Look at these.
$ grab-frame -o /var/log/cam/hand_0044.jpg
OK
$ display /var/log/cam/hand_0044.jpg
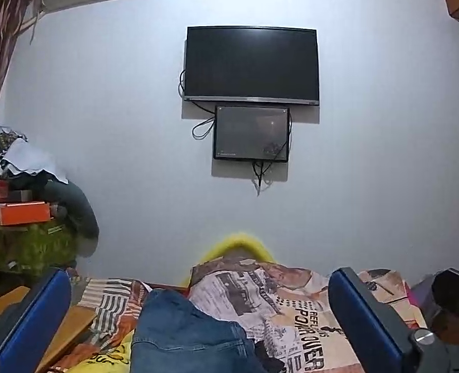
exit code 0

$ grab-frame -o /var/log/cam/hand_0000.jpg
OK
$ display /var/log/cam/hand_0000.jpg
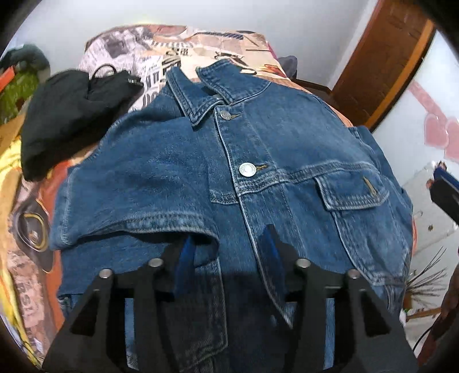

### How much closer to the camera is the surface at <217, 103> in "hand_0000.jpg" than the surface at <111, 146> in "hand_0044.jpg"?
148 centimetres

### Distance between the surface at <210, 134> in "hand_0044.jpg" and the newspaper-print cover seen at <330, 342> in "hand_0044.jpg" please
Approx. 129 centimetres

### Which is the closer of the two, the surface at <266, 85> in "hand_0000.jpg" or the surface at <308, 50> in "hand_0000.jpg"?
The surface at <266, 85> in "hand_0000.jpg"

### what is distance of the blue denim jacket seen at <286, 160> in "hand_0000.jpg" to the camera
Approx. 17 centimetres

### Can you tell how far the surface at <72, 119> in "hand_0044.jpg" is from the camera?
Approx. 170 centimetres

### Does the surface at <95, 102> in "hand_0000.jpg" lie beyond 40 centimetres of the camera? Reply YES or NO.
NO

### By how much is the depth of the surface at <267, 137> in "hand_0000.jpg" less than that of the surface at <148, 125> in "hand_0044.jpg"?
149 centimetres

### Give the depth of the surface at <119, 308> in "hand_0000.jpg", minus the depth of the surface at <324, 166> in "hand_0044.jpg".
-161 centimetres

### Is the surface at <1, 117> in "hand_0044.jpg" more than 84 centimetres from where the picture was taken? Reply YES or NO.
YES

